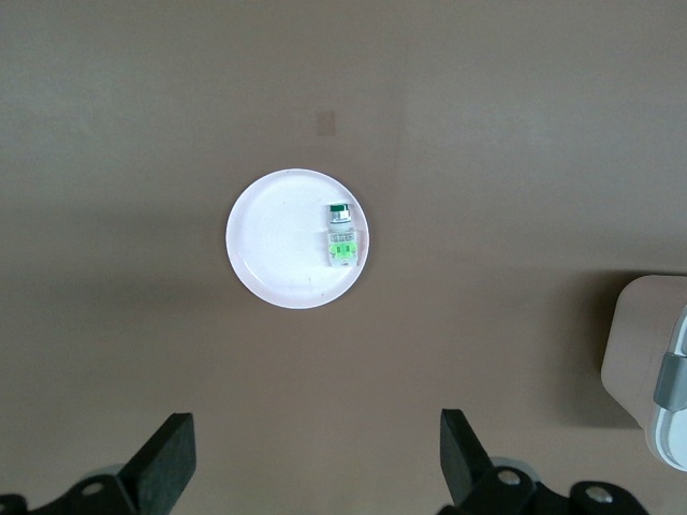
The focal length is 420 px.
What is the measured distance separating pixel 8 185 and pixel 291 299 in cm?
38.6

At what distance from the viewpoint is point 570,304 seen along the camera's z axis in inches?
23.55

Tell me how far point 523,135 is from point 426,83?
0.475 ft

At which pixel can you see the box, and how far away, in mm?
(645, 354), 510 mm

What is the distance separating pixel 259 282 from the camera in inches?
22.22

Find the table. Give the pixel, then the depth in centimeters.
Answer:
(311, 456), 63.4 centimeters

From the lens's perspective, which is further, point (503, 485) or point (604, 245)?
point (604, 245)

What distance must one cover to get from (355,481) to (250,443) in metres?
0.176

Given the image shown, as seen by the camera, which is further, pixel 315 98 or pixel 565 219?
pixel 565 219

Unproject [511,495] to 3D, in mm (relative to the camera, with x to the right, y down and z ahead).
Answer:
(39, 55, 97)

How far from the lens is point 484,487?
0.101 m

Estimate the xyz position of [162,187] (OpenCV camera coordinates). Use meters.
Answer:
(-0.237, -0.096, 0.532)

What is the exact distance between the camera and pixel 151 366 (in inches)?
23.12

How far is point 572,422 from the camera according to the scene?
643mm

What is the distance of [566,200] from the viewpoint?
56.3cm

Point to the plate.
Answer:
(274, 247)

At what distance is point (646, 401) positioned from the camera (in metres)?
0.505

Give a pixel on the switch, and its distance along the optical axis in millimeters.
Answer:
(340, 233), 531 millimeters

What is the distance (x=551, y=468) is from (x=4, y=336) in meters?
0.835

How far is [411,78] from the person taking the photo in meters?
0.518

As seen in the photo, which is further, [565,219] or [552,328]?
[552,328]
